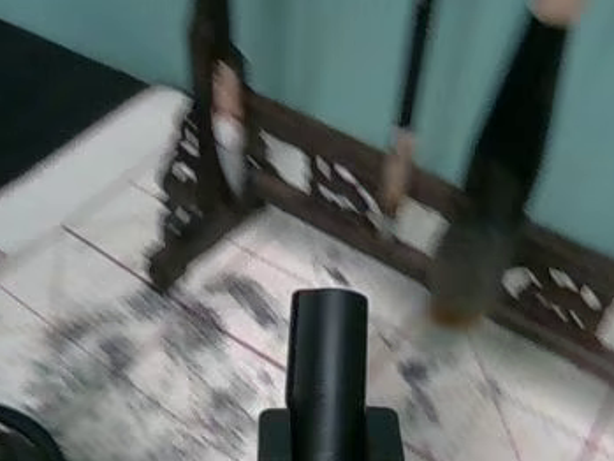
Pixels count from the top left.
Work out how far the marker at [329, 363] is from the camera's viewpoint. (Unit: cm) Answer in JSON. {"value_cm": 16.4}
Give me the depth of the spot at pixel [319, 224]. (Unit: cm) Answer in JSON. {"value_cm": 33.2}
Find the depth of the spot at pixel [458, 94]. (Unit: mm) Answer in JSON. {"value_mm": 375}
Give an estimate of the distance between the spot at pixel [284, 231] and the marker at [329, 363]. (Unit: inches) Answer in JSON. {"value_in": 9.5}
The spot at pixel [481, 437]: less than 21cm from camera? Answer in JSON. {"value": false}
